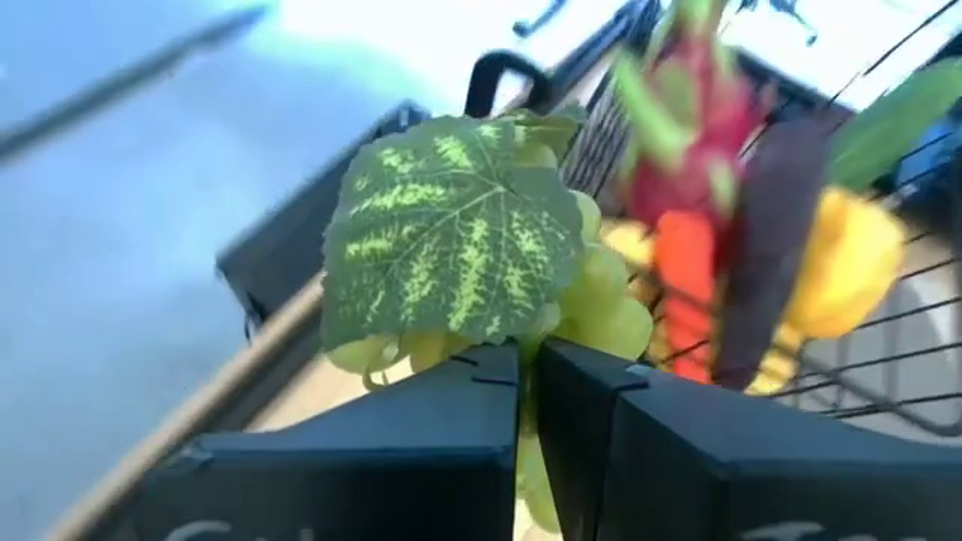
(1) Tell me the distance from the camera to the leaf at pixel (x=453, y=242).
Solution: Its depth is about 10.1 centimeters.
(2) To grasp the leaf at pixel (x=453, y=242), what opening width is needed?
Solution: I'd estimate 5.8 centimeters.
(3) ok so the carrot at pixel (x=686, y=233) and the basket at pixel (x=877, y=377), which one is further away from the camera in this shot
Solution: The basket is the farther one.
